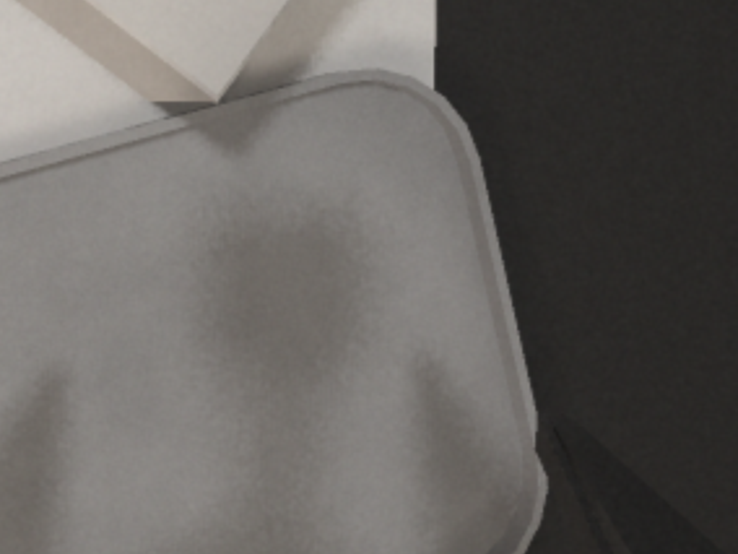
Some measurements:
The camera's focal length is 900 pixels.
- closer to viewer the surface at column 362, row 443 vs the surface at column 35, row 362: surface at column 35, row 362
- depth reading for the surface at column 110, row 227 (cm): 21.6
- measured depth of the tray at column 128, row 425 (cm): 22.8
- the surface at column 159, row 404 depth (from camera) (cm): 23.0
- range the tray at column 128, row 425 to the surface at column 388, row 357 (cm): 7.1
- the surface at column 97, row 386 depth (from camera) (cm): 22.3
